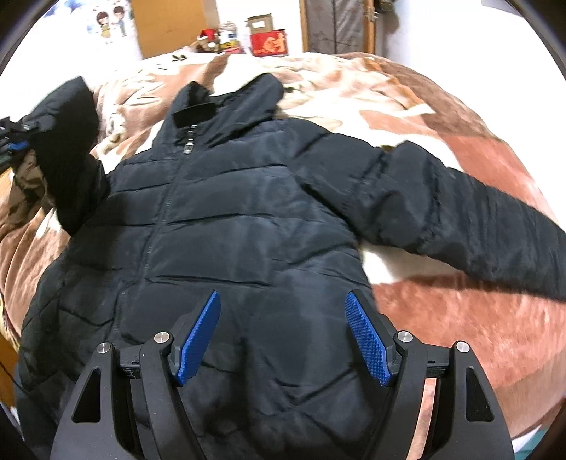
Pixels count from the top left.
How far off is point <180, 178> from whoever took this picture? Answer: approx. 29.5 cm
Need depth of point <237, 147> from the camera. Answer: approx. 29.7 cm
depth of the black puffer jacket @ <247, 212> Answer: approx. 23.2 cm
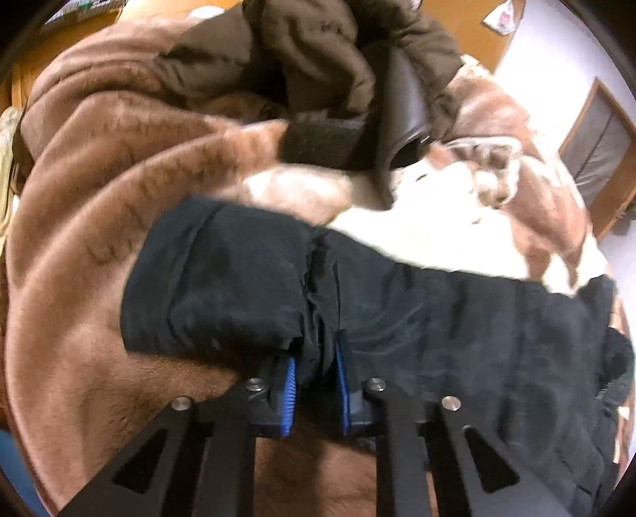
How far off is point <404, 239> from whoever took this picture? Answer: approx. 18.4 cm
Need depth of point <211, 321> from the camera. Answer: approx. 8.6 cm
depth of point <385, 326> Answer: approx. 11.8 cm
